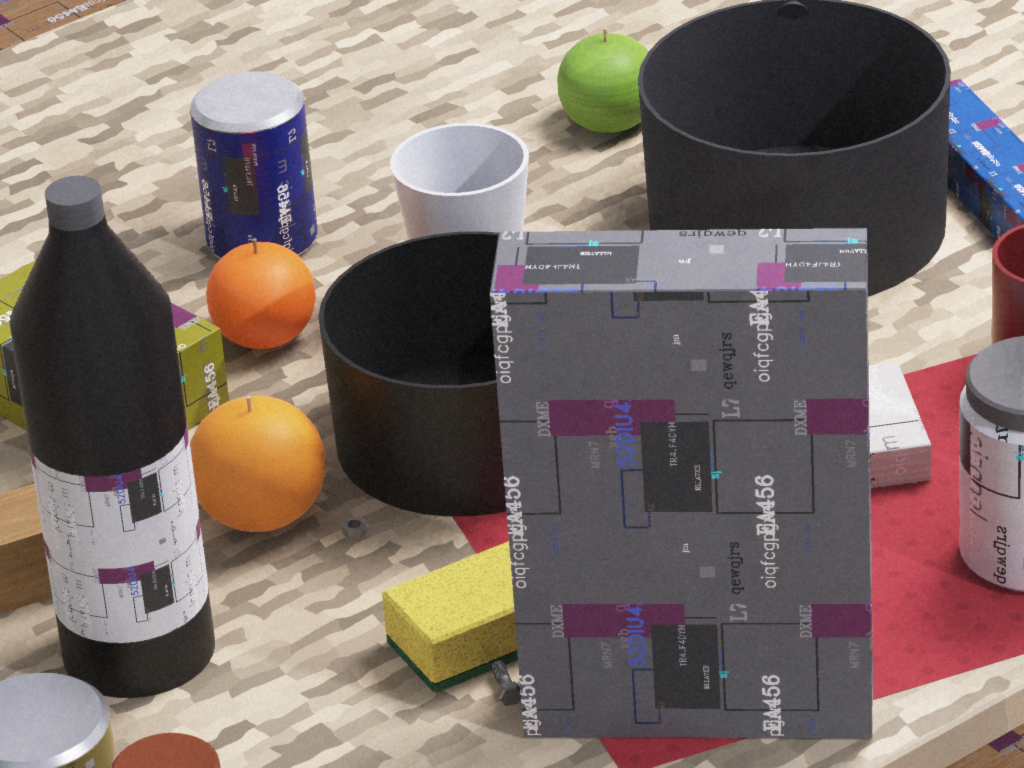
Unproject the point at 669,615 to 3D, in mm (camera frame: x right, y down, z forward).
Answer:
(85, 125, 2185)

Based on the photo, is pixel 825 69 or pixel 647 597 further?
pixel 825 69

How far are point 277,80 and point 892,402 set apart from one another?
1.569ft

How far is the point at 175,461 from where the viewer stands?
2.228 metres

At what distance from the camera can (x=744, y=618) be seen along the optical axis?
2182mm

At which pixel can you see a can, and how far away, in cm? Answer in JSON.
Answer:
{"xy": [254, 163], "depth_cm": 260.7}

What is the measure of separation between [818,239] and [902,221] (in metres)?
0.481

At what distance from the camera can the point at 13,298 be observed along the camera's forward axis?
2535 mm

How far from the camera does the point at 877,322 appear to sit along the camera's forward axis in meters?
2.560

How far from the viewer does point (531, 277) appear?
208.3 centimetres

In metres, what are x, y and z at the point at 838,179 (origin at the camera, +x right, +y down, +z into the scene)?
(0.203, -0.127, 2.525)

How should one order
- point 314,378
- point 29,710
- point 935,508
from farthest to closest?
point 314,378
point 935,508
point 29,710

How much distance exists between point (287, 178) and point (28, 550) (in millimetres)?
381

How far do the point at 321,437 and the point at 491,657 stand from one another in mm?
262

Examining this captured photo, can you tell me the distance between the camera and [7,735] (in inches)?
87.29

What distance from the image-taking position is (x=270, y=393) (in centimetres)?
253.6

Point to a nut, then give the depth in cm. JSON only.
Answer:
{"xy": [354, 528], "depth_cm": 240.2}

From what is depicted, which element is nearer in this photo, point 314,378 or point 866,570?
point 866,570

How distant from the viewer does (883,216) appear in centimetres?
255.5
